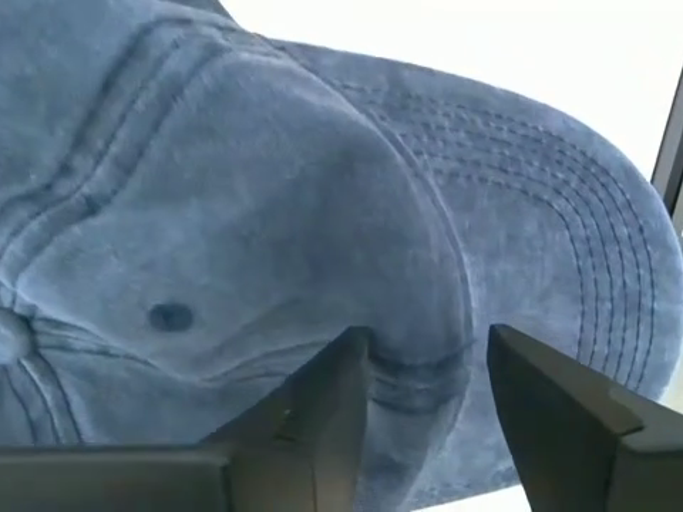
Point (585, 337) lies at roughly 13.2cm from the camera.
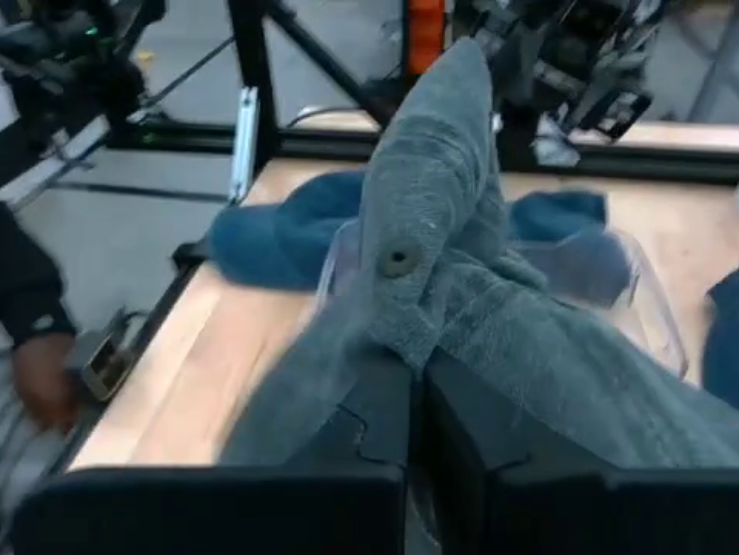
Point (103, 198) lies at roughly 235.8cm from the camera.
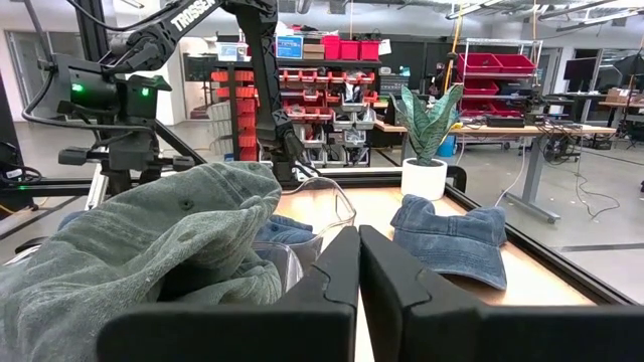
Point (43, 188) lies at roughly 73.2cm from the camera.
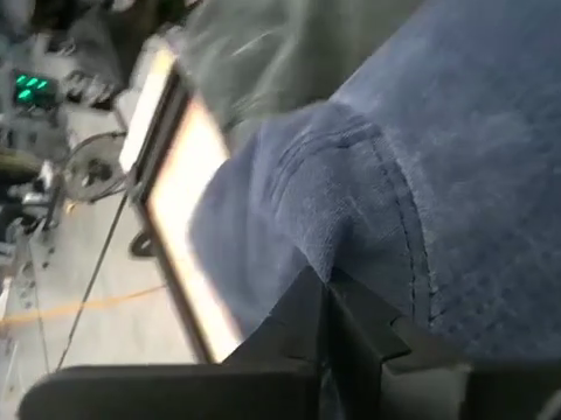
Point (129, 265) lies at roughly 283.6cm from the camera.
